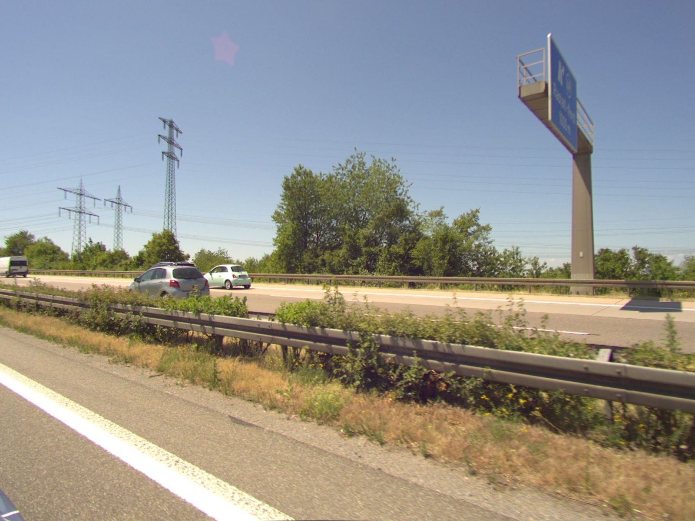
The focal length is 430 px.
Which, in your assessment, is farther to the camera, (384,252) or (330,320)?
(384,252)

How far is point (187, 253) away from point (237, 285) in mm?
42536

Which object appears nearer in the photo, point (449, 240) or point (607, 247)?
point (607, 247)

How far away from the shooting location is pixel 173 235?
49.5 meters

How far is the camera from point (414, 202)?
33932mm

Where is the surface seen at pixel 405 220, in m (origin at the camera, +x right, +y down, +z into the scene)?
(4.13, -2.84, 31.78)

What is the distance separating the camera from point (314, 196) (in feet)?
114

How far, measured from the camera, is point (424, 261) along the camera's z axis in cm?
2952

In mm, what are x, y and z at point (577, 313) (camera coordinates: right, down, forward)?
(6716, 1511, 13196)

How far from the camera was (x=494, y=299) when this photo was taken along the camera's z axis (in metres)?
18.1

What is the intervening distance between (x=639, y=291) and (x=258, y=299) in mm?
19262

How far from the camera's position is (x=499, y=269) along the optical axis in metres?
26.8

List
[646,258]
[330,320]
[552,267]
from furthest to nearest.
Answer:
[552,267] > [646,258] > [330,320]

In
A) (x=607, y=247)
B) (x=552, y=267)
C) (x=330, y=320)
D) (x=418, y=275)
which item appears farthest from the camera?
(x=418, y=275)

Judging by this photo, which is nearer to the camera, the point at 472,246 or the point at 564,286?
the point at 564,286

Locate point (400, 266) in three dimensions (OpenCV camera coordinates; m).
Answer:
(3.63, 0.40, 30.24)

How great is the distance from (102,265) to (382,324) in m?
56.8

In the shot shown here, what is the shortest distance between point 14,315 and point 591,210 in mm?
22737

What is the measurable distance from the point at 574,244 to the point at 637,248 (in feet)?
15.0

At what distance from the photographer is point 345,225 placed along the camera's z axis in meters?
32.7

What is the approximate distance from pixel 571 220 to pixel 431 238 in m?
10.3

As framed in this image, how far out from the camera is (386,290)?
2372 cm

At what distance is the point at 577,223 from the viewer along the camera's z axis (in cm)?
2116
